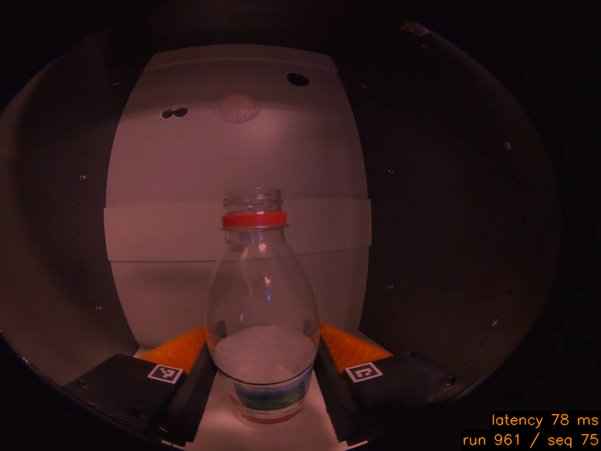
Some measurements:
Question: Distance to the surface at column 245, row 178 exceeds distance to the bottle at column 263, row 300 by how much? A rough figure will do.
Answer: roughly 0.12 m

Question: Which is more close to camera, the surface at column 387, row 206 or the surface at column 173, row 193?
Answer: the surface at column 173, row 193

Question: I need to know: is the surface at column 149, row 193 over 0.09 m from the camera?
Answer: yes

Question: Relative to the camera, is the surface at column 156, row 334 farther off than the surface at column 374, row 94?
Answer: no

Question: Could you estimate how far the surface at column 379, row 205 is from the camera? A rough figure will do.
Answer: roughly 0.24 m

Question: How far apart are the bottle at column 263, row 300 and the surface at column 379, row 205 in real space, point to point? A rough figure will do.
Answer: roughly 0.21 m

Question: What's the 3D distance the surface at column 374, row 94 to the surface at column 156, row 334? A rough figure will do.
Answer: roughly 0.46 m

